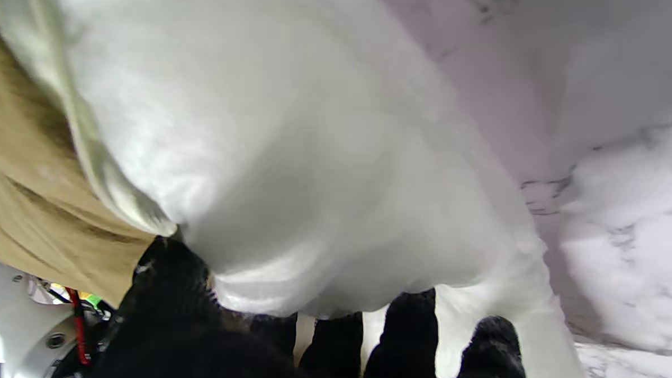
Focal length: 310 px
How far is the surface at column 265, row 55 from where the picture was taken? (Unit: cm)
7.5 cm

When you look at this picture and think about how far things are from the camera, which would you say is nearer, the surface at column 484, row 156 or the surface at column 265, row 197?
The surface at column 265, row 197

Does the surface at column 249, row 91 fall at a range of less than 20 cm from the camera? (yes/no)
Yes

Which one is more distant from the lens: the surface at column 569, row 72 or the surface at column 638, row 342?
The surface at column 638, row 342

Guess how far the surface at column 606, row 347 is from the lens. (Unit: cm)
20.3 cm

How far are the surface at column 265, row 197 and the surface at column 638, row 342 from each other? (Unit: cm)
24.8 cm

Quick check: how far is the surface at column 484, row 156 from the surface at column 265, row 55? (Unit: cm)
7.6 cm

